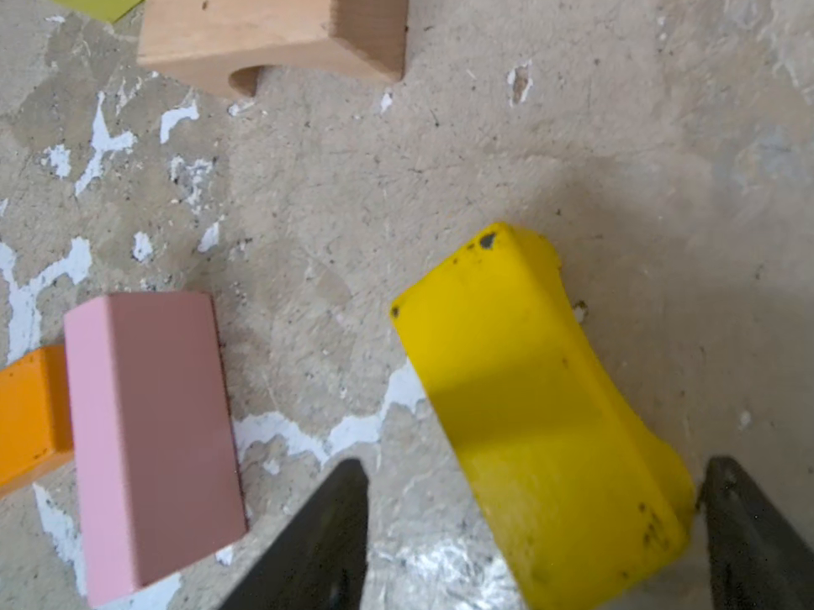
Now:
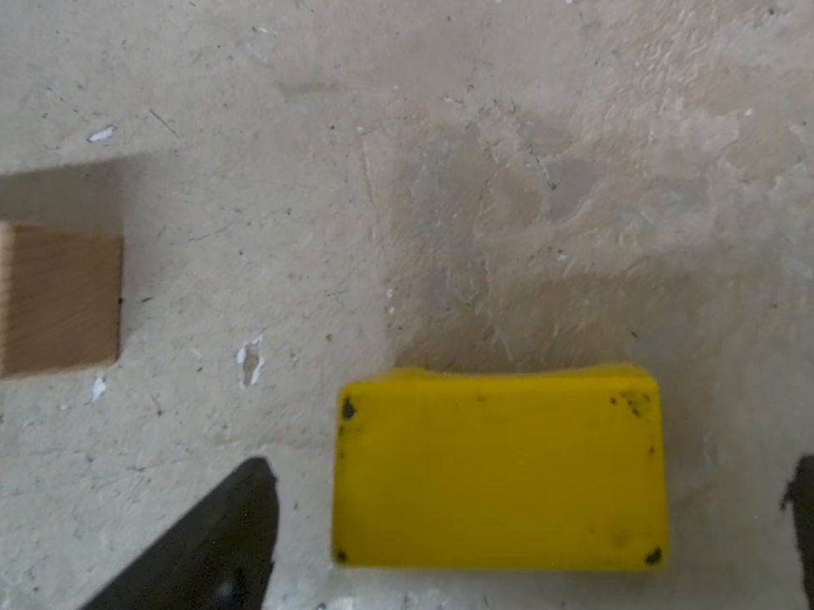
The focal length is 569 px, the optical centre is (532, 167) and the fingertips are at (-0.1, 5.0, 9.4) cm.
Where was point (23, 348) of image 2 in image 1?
[348, 20]
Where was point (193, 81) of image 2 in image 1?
out of view
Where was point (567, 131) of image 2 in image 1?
out of view
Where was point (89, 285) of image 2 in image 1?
out of view
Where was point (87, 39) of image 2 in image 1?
out of view
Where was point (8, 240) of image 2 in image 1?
out of view
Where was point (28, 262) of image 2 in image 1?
out of view
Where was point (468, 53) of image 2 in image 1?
out of view
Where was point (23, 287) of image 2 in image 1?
out of view
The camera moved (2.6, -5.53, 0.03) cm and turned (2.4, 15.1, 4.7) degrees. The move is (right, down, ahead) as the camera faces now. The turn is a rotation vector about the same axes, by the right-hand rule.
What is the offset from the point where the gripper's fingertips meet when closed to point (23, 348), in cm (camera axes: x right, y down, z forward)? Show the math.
Same point in image 1: (348, 20)
Lens distortion: small
With the camera's turn undone = (348, 20) rotated by (-2.4, -15.1, -4.7) degrees = (153, 51)
Shift in y = 51 - 348 = -297 px
Pixels from centre = 51 - 167 = -116 px
Depth = (focal length * move down - pixels from centre * move ahead) / shift = (569 * (-5.53) - (-116) * 0.03) / (-297) = (-3146.57 - (-3.48)) / (-297) = -3143.09 / (-297) = 10.6 cm
Right of the camera ≈ -9.5 cm
Down from the camera ≈ 3.2 cm
Offset = (right, down, depth) - fingertips = (-9.5, 3.2, 10.6) - (-0.1, 5.0, 9.4) = (-9.4, -1.8, 1.2) cm
Between the fingers? no
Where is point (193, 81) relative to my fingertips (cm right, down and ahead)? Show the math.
Same point in image 1: out of view, so can't triangulate
Estimated depth ≈ 15.0 cm
Right of the camera = (x - centre x) * depth / focal length = (193 - 532) * 15.0 / 569 = -8.9 cm
Down from the camera = (y - centre y) * depth / focal length = (81 - 167) * 15.0 / 569 = -2.3 cm
Offset = (right, down, depth) - fingertips = (-8.9, -2.3, 15.0) - (-0.1, 5.0, 9.4) = (-8.8, -7.3, 5.6) cm
Between the fingers? no
